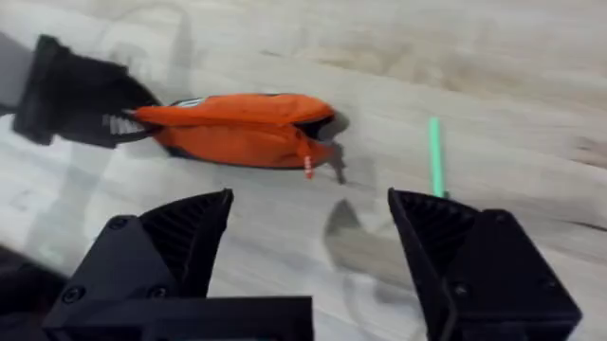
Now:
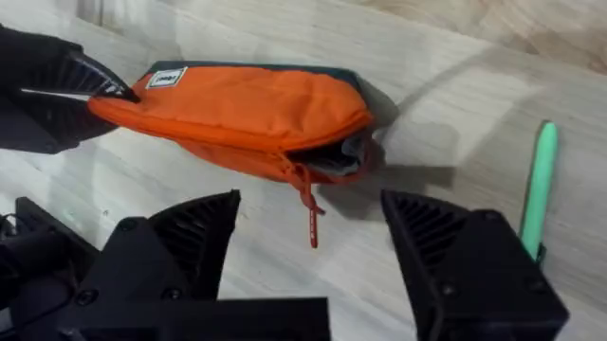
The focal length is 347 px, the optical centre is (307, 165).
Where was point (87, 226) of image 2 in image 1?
[68, 258]
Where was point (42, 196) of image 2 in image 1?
[19, 237]
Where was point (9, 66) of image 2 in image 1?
[91, 79]
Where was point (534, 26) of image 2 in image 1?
[415, 69]
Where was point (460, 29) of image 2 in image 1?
[379, 73]
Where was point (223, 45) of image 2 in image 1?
[227, 91]
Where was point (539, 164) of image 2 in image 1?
[433, 141]
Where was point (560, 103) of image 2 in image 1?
[437, 107]
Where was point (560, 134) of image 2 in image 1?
[441, 123]
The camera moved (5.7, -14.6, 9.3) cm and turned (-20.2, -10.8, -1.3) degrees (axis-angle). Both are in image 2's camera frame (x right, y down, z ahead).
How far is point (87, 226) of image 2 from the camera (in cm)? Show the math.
Same point in image 1: (68, 258)
Lens distortion: small
Without the rotation = (68, 258) rotated by (20.2, 10.8, 1.3) degrees = (159, 126)
Parallax in y = 126 - 226 = -100 px
Pixels from centre = 126 - 165 = -39 px
Depth = (focal length × move down - pixels from centre × move ahead) / parallax = (347 × (-14.6) - (-39) × 9.3) / (-100) = (-5066.2 - (-362.7)) / (-100) = -4703.5 / (-100) = 47.0 cm
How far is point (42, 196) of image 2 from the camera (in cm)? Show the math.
Same point in image 1: (19, 237)
Lens distortion: small
Without the rotation = (19, 237) rotated by (20.2, 10.8, 1.3) degrees = (117, 107)
Parallax in y = 107 - 196 = -89 px
Pixels from centre = 107 - 165 = -58 px
Depth = (focal length × move down - pixels from centre × move ahead) / parallax = (347 × (-14.6) - (-58) × 9.3) / (-89) = (-5066.2 - (-539.4)) / (-89) = -4526.8 / (-89) = 50.9 cm
